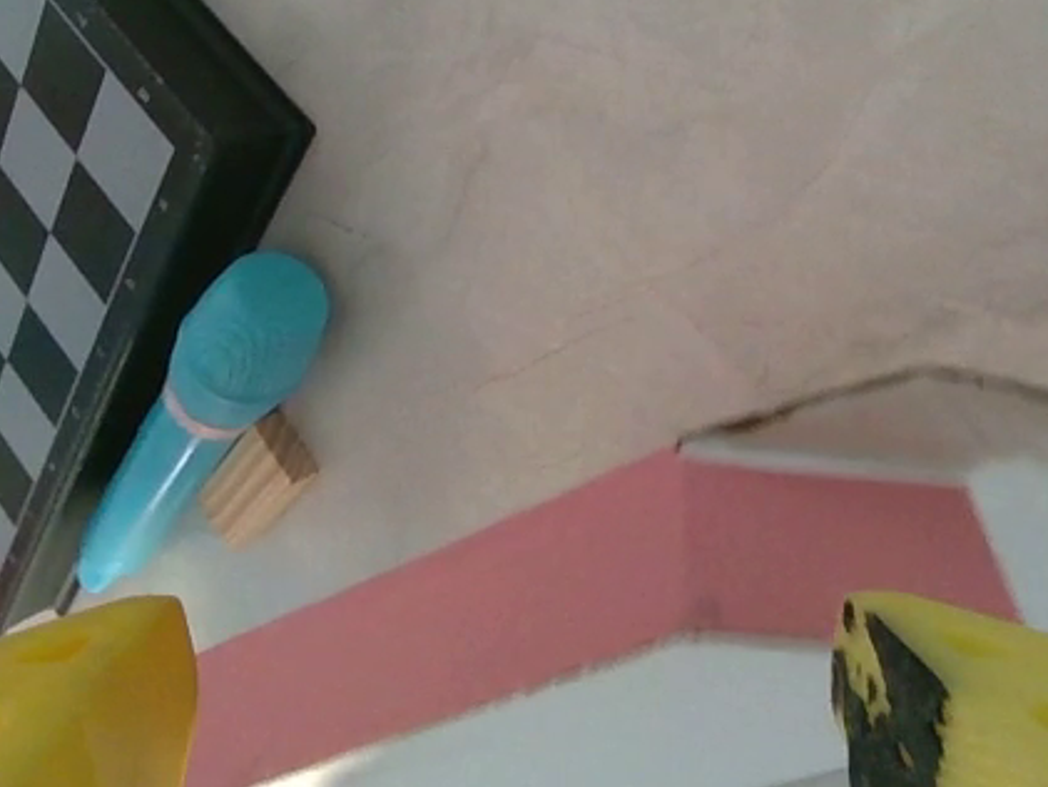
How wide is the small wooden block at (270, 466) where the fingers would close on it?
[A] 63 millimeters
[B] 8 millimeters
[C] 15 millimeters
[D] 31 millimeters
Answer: [D] 31 millimeters
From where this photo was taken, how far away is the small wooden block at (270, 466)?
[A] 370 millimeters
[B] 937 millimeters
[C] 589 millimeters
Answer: [A] 370 millimeters
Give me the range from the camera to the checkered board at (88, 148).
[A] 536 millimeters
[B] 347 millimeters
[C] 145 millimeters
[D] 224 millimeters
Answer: [B] 347 millimeters
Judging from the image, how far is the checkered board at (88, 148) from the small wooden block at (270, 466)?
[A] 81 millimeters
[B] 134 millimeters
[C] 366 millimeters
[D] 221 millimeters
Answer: [B] 134 millimeters
